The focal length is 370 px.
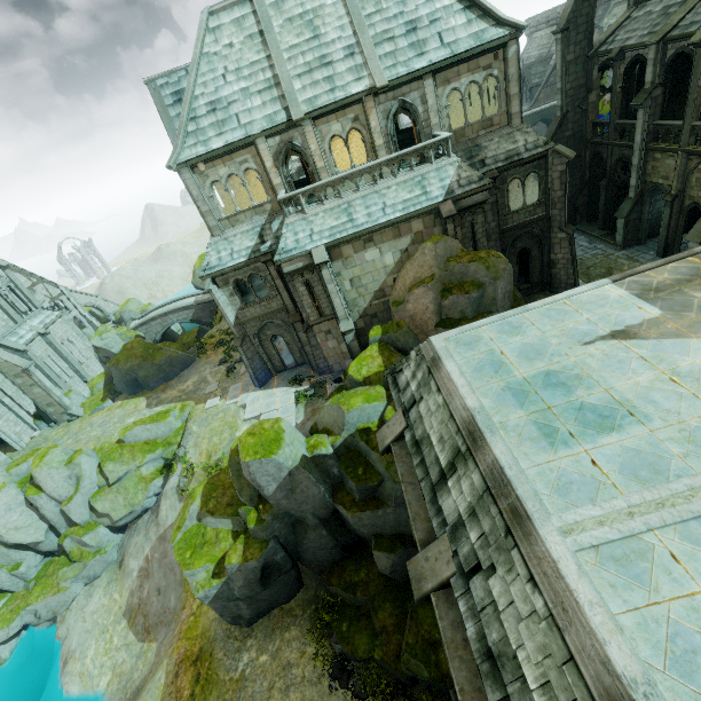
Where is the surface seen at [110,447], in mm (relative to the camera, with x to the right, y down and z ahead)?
(-16660, 6738, 25582)

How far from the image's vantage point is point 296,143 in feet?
64.6

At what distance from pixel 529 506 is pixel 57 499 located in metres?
29.7

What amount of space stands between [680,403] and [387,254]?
16114 millimetres

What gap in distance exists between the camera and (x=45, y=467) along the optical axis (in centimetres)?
2325

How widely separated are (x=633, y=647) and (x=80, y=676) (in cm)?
3022

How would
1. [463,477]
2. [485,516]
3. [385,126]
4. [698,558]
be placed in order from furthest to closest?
[385,126] > [463,477] > [485,516] > [698,558]

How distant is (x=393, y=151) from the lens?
20400 millimetres

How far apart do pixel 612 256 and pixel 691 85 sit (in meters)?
10.2

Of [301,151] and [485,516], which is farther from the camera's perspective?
[301,151]

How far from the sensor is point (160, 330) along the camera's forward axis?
153 feet

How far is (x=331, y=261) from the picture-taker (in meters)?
20.1

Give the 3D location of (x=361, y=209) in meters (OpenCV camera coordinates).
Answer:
(0.58, -7.33, 19.15)

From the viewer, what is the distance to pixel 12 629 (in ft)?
77.7

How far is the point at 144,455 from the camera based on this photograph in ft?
80.6

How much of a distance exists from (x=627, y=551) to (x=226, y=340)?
33215 mm

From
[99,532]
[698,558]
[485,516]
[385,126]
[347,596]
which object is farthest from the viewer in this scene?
[99,532]

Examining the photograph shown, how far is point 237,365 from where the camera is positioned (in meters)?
29.9

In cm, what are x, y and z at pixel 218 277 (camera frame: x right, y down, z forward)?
(-792, -435, 2215)

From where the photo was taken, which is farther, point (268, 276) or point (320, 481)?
point (268, 276)

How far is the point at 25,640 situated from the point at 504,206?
42.9m

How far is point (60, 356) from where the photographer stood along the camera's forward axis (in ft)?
124

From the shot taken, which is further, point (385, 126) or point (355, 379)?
point (385, 126)
